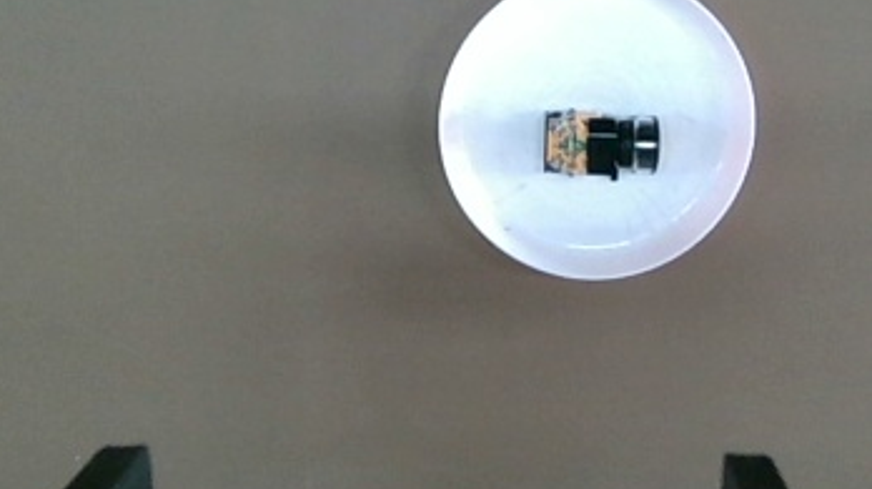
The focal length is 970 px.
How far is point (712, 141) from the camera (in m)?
0.579
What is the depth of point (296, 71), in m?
0.574
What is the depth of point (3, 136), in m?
0.576
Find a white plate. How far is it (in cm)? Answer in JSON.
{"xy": [617, 43], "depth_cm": 57.0}
